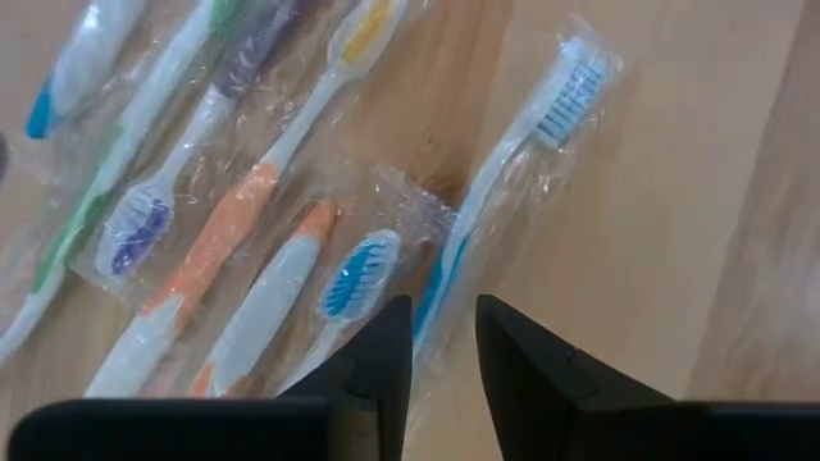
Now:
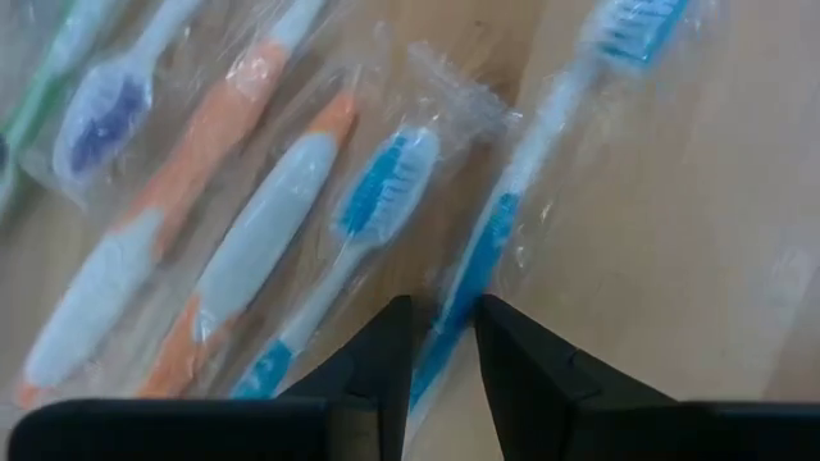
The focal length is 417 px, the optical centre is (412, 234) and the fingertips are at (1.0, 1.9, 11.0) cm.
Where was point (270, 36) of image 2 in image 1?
[265, 163]
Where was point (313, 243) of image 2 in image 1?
[303, 321]
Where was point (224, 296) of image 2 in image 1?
[233, 364]
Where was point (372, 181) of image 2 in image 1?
[347, 275]
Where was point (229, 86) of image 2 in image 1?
[234, 201]
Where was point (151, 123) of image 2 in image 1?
[174, 233]
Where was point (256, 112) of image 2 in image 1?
[255, 219]
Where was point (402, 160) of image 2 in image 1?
[371, 259]
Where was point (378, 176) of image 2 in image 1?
[352, 271]
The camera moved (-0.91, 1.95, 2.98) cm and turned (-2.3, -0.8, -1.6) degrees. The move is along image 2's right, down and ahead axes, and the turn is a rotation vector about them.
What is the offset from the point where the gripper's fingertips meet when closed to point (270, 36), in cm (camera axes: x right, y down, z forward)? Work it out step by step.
In image 1: (265, 163)
Lens distortion: small
Without the rotation = (265, 163) rotated by (2.3, 0.8, 1.6) degrees = (273, 142)
Shift in y = 142 - 36 = 106 px
Pixels from centre = 142 - 234 = -92 px
Depth = (focal length * move down - pixels from centre * move ahead) / shift = (417 * 1.95 - (-92) * 2.98) / 106 = (813.15 - (-274.16)) / 106 = 1087.31 / 106 = 10.3 cm
Right of the camera = (x - centre x) * depth / focal length = (270 - 412) * 10.3 / 417 = -3.5 cm
Down from the camera = (y - centre y) * depth / focal length = (36 - 234) * 10.3 / 417 = -4.9 cm
From the fingertips = (right, down, depth) - fingertips = (-3.5, -4.9, 10.3) - (1.0, 1.9, 11.0) = (-4.5, -6.8, -0.7) cm
Between the fingers? no
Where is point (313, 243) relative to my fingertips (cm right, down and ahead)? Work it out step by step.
In image 1: (303, 321)
Lens distortion: small
Without the rotation = (303, 321) rotated by (2.3, 0.8, 1.6) degrees = (308, 300)
Shift in y = 300 - 243 = 57 px
Pixels from centre = 300 - 234 = 66 px
Depth = (focal length * move down - pixels from centre * move ahead) / shift = (417 * 1.95 - 66 * 2.98) / 57 = (813.15 - 196.68) / 57 = 616.47 / 57 = 10.8 cm
Right of the camera = (x - centre x) * depth / focal length = (313 - 412) * 10.8 / 417 = -2.6 cm
Down from the camera = (y - centre y) * depth / focal length = (243 - 234) * 10.8 / 417 = 0.2 cm
From the fingertips = (right, down, depth) - fingertips = (-2.6, 0.2, 10.8) - (1.0, 1.9, 11.0) = (-3.6, -1.7, -0.2) cm
Between the fingers? maybe
